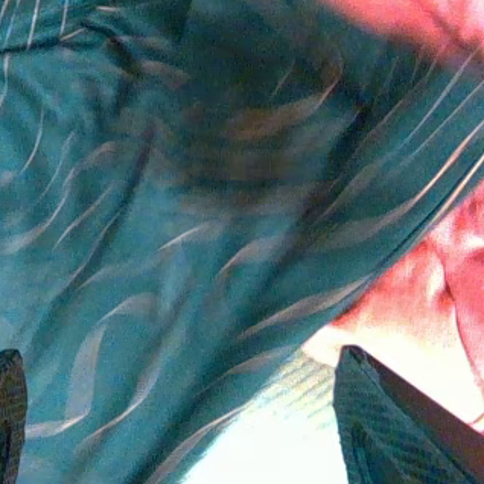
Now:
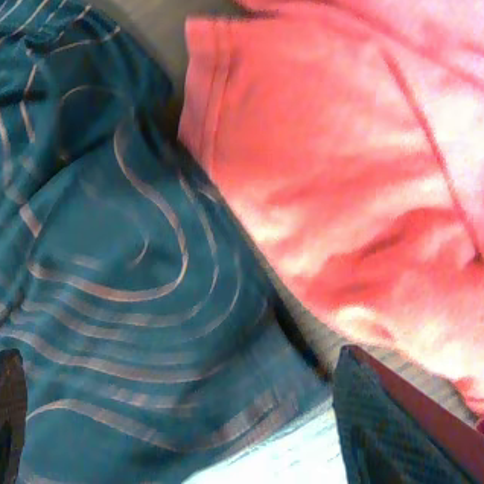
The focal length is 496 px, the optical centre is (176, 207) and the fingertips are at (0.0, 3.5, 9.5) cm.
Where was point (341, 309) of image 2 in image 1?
[315, 333]
